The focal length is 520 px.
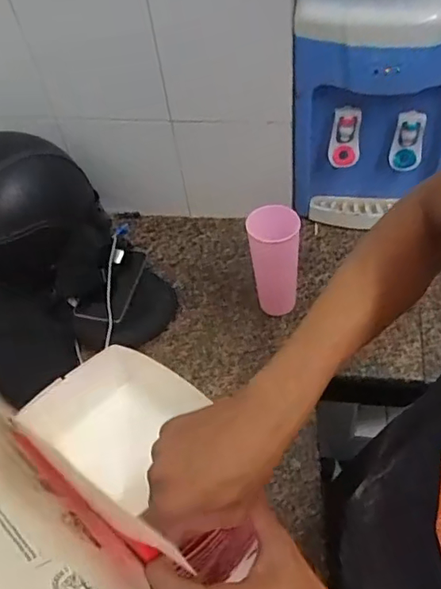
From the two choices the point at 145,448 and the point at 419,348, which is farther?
the point at 419,348

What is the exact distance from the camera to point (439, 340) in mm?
778

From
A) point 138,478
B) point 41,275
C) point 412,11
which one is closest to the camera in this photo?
point 138,478

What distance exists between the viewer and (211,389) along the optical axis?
0.774 metres

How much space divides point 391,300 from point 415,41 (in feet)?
1.590

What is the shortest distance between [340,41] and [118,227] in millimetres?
509

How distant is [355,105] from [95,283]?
0.508 meters

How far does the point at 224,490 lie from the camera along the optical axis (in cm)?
34.8

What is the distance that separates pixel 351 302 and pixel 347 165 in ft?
1.794

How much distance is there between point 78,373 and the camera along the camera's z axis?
49.3cm

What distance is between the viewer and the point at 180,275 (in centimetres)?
93.4

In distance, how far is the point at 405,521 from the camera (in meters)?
0.479

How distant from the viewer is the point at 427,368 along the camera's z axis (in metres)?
0.744

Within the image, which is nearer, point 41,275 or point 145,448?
point 145,448

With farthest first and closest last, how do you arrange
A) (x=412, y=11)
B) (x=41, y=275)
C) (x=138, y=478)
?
(x=41, y=275) → (x=412, y=11) → (x=138, y=478)

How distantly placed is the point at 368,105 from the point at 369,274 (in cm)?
51.0

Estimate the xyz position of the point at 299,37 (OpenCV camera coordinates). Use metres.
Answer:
(0.115, -0.357, 0.767)

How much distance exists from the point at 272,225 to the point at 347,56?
25.9 cm

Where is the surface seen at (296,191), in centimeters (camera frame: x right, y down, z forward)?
(14.6, -18.7, 99.0)

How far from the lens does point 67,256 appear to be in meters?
0.870

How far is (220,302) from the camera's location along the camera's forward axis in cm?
88.5

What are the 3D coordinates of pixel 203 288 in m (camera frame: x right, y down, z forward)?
(-0.026, -0.005, 0.910)

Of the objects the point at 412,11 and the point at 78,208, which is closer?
the point at 412,11
